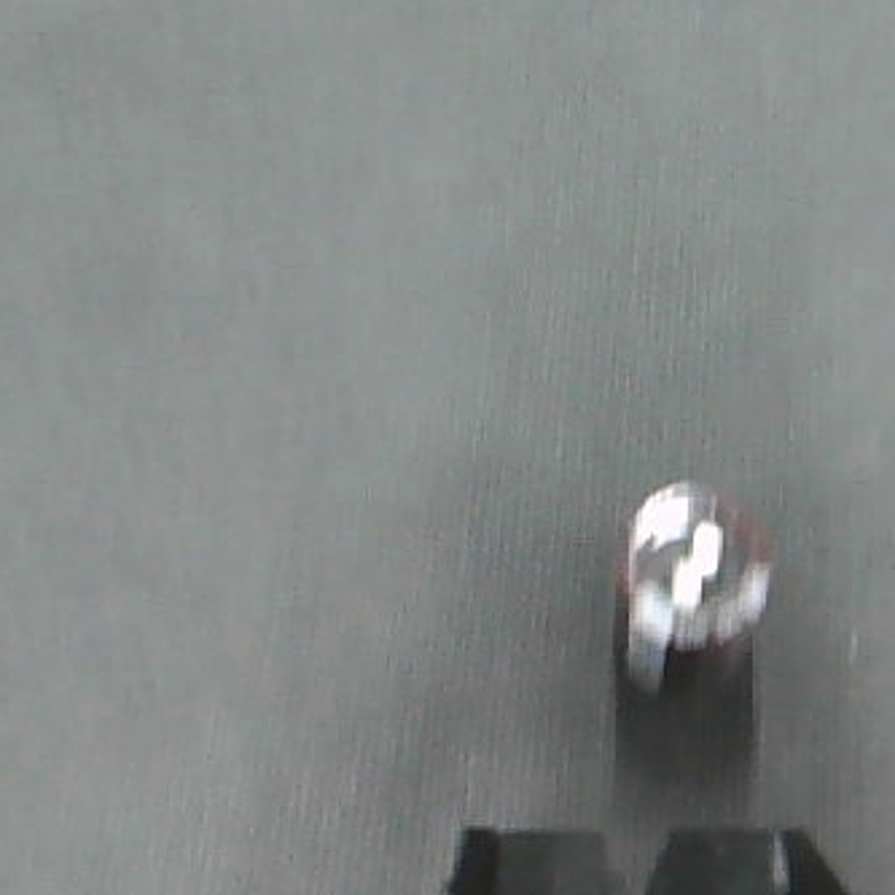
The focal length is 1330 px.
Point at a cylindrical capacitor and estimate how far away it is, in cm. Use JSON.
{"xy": [700, 560], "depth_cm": 25.1}
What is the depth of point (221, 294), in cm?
31.8
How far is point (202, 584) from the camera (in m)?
0.295
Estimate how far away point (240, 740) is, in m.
0.285
